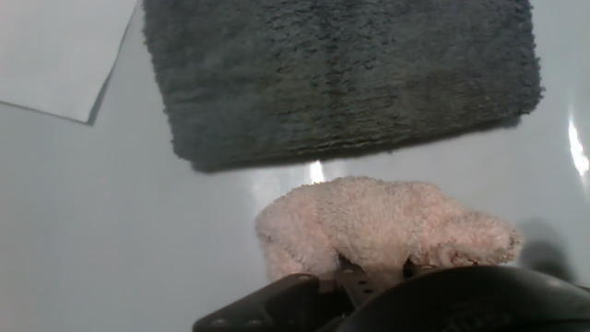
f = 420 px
far object pixel <167, 54> vs pixel <536, 206> = Pixel <536, 206>
lens-to-pixel <134, 83> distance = 25 centimeters
extra camera distance pixel <91, 219> compared to pixel <410, 232> = 10 centimeters
estimated 3D distance, pixel <205, 149> to pixel <91, 219> = 9 centimeters
nearer the camera, pixel <62, 100> or pixel <205, 149> = Pixel <205, 149>
